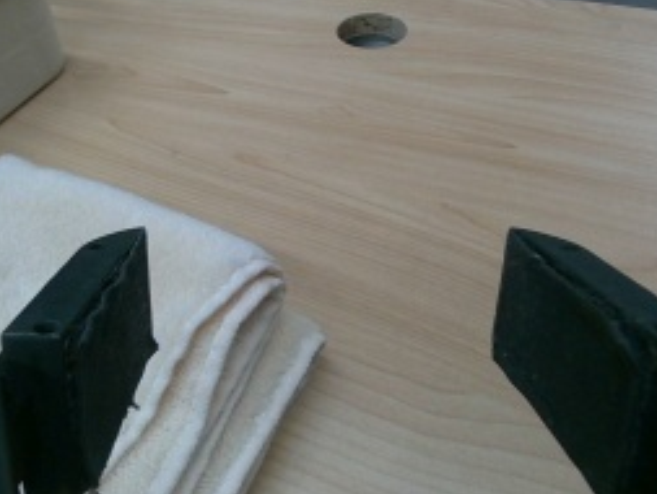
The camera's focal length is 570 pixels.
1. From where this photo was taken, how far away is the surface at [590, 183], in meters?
0.293 m
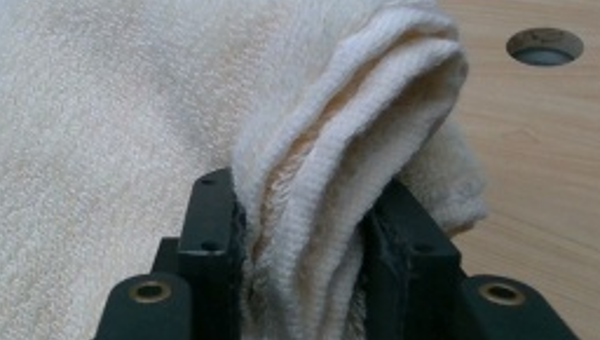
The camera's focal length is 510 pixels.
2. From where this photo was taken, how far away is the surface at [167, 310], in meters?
0.063 m
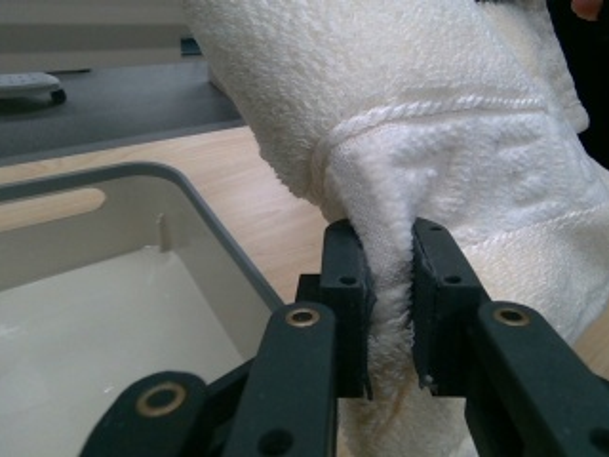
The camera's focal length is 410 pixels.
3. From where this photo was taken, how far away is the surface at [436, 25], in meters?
0.108 m
